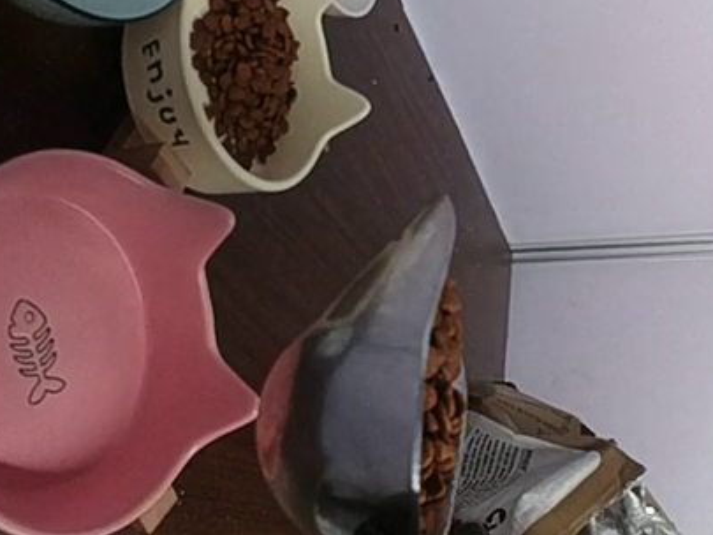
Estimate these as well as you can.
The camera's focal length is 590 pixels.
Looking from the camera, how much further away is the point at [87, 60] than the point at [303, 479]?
5.3 inches
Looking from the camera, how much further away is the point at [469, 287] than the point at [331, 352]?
26.8 inches
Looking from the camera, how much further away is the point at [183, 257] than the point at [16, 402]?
1.7 inches
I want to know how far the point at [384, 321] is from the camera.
4.3 inches
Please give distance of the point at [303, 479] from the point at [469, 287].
27.8 inches
